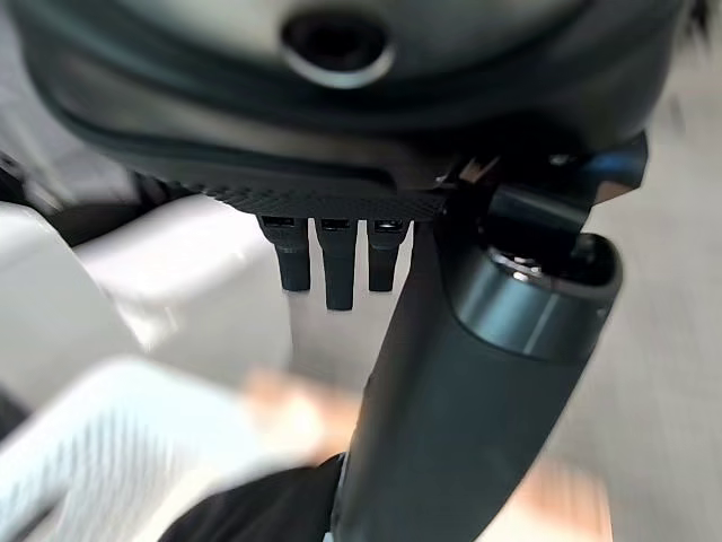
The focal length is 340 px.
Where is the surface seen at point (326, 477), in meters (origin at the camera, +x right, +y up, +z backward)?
(-0.023, -0.088, -0.157)

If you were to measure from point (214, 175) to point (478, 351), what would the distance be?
0.187 feet

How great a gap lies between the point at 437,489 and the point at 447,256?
0.056 m

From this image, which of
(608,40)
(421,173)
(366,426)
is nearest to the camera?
(608,40)

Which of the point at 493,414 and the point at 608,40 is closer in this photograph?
the point at 608,40

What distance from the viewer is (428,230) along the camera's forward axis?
7.1 centimetres

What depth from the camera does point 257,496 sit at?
0.558ft

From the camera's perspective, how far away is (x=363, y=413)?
0.310 ft

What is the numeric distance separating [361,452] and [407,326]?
4.1cm

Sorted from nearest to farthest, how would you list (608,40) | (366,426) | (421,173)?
(608,40) → (421,173) → (366,426)

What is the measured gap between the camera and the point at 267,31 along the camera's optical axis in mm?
42

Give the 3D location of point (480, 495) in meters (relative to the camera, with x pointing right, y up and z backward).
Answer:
(0.024, -0.049, -0.080)

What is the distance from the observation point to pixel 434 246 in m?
0.066

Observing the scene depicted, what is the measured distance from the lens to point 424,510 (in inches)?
3.39

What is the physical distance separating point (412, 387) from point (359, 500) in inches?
1.91

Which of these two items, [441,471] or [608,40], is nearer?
[608,40]

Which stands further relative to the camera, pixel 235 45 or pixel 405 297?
pixel 405 297

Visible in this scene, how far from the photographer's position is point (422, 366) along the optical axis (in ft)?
0.223

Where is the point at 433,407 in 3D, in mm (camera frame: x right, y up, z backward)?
(12, -25, -70)

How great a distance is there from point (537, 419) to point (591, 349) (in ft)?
0.057

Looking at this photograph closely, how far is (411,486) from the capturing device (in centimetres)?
8.2

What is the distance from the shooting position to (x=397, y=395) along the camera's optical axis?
0.075m

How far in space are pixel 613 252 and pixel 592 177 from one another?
0.050 feet
